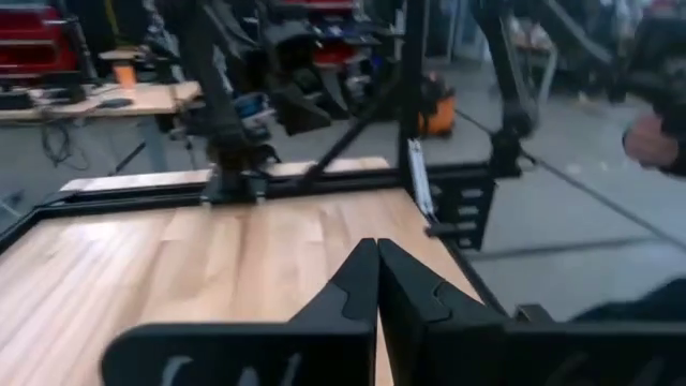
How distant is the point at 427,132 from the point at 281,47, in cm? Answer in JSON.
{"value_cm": 316.7}
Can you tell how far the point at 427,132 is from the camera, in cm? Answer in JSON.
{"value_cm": 340.8}
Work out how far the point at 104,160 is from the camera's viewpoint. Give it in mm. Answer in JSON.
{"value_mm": 2052}
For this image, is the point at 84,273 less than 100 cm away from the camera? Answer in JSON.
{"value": true}
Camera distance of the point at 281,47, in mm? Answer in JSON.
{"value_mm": 398}
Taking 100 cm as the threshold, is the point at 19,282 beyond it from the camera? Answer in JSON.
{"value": false}
